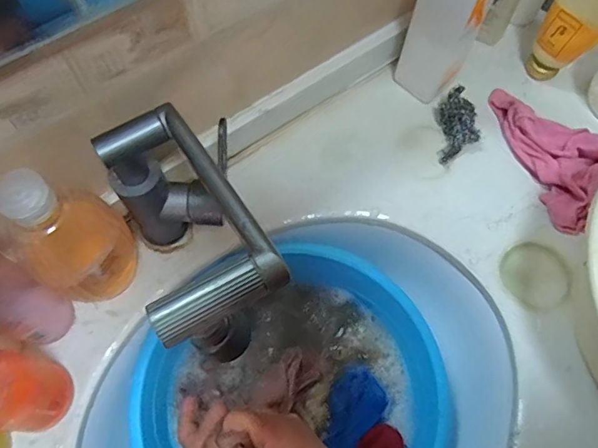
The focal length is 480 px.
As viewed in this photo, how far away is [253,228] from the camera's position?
0.944 ft

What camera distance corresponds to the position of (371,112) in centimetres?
58.2

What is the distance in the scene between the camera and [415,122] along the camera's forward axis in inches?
22.99

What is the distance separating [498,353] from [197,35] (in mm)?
419

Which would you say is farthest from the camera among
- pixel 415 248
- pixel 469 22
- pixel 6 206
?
pixel 415 248

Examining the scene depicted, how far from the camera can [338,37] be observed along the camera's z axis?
1.724 feet

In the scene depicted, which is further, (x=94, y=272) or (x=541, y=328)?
(x=541, y=328)

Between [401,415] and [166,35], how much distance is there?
0.436 metres

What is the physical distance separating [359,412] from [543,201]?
31.0 centimetres

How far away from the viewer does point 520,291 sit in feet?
1.655

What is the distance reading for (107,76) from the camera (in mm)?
365

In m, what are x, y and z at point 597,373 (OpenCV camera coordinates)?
(0.287, 0.144, 0.465)

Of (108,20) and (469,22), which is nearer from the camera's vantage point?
(108,20)

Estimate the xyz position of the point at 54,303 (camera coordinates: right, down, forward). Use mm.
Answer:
(-236, 77, 466)

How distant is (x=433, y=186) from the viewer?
55.6cm

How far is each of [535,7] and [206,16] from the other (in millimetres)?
472

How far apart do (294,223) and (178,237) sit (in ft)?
0.429

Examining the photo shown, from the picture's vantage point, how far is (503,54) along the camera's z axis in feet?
2.100

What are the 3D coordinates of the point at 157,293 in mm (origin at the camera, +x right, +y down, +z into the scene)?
(-146, 71, 499)

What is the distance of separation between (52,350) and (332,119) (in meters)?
0.389

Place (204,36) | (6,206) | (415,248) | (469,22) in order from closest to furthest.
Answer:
(6,206)
(204,36)
(469,22)
(415,248)

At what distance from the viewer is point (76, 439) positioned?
1.452ft

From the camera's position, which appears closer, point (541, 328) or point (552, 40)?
point (541, 328)
